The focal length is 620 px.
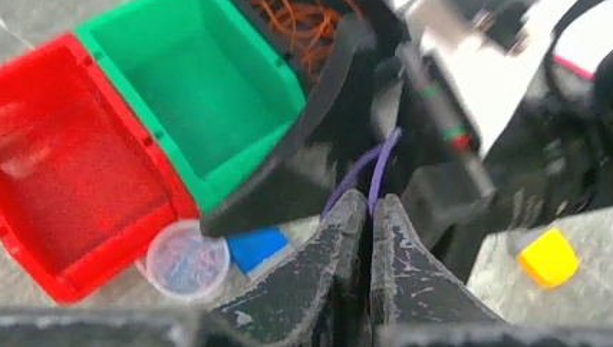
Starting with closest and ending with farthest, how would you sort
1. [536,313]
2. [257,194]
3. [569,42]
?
[257,194], [536,313], [569,42]

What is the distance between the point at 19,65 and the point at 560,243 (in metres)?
0.471

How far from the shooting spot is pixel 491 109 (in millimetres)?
198

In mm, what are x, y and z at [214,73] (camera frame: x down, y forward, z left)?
(-96, 605, 85)

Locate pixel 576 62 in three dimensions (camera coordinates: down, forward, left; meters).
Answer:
(-0.113, 0.593, -0.275)

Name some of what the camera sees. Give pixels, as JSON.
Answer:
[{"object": "purple cable", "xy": [381, 161]}]

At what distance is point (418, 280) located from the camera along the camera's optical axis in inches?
3.54

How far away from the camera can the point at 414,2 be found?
0.578 feet

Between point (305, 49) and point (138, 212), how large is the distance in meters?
0.213

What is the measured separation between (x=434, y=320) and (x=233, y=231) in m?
0.223

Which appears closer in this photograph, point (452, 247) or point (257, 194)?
point (452, 247)

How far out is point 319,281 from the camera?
91 millimetres

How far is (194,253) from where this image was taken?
506 mm

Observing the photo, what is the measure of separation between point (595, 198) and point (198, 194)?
335mm

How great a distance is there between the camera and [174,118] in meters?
0.585

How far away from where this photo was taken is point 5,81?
1.703 feet

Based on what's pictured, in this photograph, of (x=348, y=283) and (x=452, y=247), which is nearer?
(x=348, y=283)

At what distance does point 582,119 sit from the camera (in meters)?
0.237
